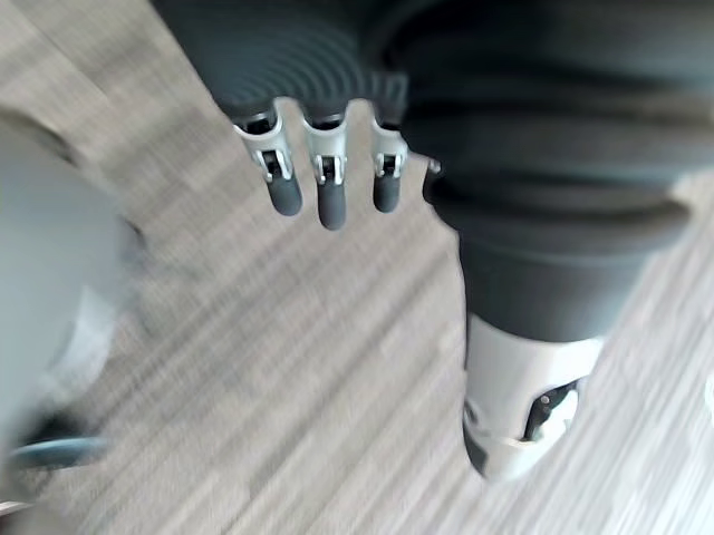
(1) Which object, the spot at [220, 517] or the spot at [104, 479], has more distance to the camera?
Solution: The spot at [220, 517]
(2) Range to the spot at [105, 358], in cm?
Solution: 49.6 centimeters
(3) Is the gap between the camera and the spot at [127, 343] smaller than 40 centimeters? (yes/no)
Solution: No
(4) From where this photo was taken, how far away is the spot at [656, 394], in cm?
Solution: 119.4 centimeters
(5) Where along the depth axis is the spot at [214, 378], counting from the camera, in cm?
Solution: 56.6 centimeters
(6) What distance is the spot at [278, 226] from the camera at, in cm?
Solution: 59.7 centimeters
